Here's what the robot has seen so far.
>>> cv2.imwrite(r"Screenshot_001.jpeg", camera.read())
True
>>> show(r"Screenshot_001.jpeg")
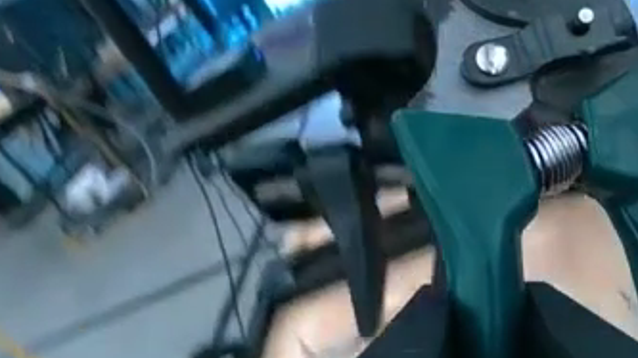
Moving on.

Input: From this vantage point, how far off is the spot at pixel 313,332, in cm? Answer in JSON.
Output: {"result_cm": 65.1}
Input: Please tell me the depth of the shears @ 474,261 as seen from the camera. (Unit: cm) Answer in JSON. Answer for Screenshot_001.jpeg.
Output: {"result_cm": 9.6}
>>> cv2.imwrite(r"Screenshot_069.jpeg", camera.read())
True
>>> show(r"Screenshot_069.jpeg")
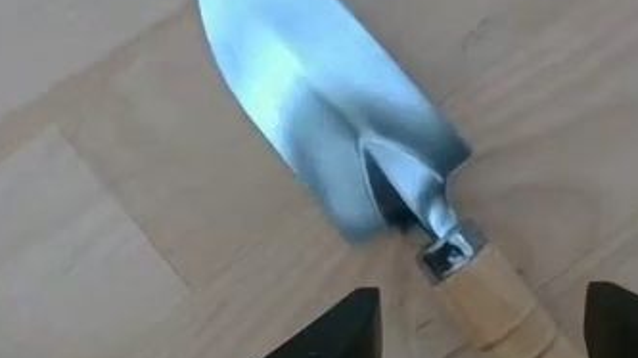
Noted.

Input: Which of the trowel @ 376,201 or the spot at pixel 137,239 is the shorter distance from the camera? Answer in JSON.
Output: {"result": "trowel @ 376,201"}
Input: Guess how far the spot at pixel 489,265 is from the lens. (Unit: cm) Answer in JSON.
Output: {"result_cm": 11.6}
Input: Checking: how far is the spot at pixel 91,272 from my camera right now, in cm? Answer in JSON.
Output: {"result_cm": 14.6}
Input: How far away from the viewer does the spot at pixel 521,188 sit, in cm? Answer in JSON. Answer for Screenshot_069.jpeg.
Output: {"result_cm": 13.4}
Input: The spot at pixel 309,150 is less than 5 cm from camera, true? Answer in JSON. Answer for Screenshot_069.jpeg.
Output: {"result": false}
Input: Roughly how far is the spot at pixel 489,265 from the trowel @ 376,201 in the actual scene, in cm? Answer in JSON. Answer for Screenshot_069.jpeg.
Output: {"result_cm": 2.5}
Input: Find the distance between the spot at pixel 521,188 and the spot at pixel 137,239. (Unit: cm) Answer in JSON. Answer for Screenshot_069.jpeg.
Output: {"result_cm": 8.6}
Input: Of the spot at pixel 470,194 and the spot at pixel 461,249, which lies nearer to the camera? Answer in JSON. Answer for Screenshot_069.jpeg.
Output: {"result": "spot at pixel 461,249"}
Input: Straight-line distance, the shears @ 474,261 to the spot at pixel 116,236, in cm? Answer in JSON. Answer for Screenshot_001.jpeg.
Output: {"result_cm": 451.7}
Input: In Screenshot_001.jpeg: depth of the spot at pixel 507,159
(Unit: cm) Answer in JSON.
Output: {"result_cm": 10.1}
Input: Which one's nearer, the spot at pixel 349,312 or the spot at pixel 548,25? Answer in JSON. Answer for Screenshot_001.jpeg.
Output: {"result": "spot at pixel 548,25"}
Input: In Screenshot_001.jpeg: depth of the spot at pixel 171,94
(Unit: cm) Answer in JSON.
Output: {"result_cm": 106.5}
